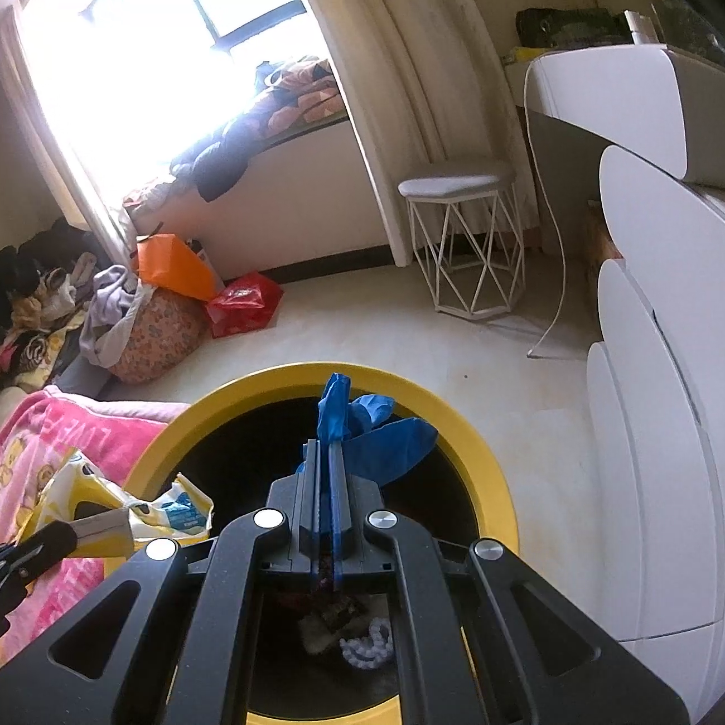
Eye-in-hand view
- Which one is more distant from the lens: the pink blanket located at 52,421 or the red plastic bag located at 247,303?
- The red plastic bag
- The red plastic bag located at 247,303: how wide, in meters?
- 0.370 meters
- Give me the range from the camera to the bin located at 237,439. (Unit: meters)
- 0.274 meters
